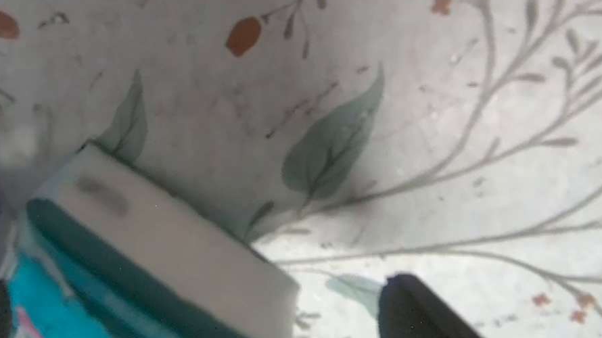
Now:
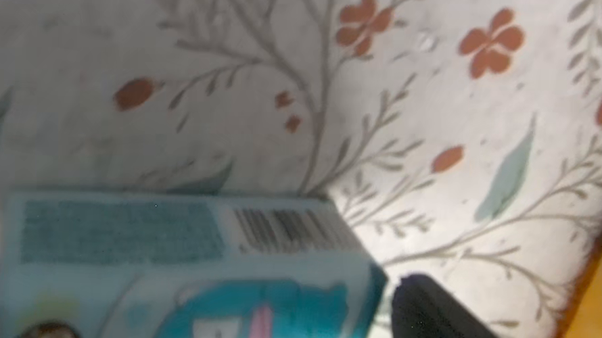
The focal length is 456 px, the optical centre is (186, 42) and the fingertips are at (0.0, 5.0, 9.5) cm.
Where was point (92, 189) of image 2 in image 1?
[242, 138]
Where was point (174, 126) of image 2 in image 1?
[299, 54]
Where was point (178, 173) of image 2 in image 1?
[325, 99]
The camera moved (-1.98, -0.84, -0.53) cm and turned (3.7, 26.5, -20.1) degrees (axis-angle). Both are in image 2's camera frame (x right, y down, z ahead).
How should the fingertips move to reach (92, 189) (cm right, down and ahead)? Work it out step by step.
In image 1: (242, 138)
Lens distortion: small
Corrected for the turn = (242, 138) rotated by (-3.7, -26.5, 20.1) degrees = (-19, 152)
Disparity in x = -19 - 92 = -111 px
Pixels from centre = -19 - 186 = -205 px
Depth = (focal length * move right - pixels from centre * move ahead) / disparity = (456 * (-1.98) - (-205) * (-0.53)) / (-111) = (-902.88 - 108.65) / (-111) = -1011.53 / (-111) = 9.1 cm
Right of the camera = (x - centre x) * depth / focal length = (92 - 186) * 9.1 / 456 = -1.9 cm
Down from the camera = (y - centre y) * depth / focal length = (189 - 42) * 9.1 / 456 = 2.9 cm
Offset = (right, down, depth) - fingertips = (-1.9, 2.9, 9.1) - (0.0, 5.0, 9.5) = (-1.9, -2.1, -0.4) cm
If I closed now, would that point be between the fingertips? no
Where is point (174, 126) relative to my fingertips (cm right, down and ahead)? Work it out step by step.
In image 1: (299, 54)
Lens distortion: small
Corrected for the turn = (299, 54) rotated by (-3.7, -26.5, 20.1) degrees = (72, 84)
Disparity in x = 72 - 174 = -102 px
Pixels from centre = 72 - 186 = -114 px
Depth = (focal length * move right - pixels from centre * move ahead) / disparity = (456 * (-1.98) - (-114) * (-0.53)) / (-102) = (-902.88 - 60.42) / (-102) = -963.3 / (-102) = 9.4 cm
Right of the camera = (x - centre x) * depth / focal length = (174 - 186) * 9.4 / 456 = -0.2 cm
Down from the camera = (y - centre y) * depth / focal length = (126 - 42) * 9.4 / 456 = 1.7 cm
Offset = (right, down, depth) - fingertips = (-0.2, 1.7, 9.4) - (0.0, 5.0, 9.5) = (-0.2, -3.3, -0.1) cm
If I closed now, would that point be between the fingertips? no
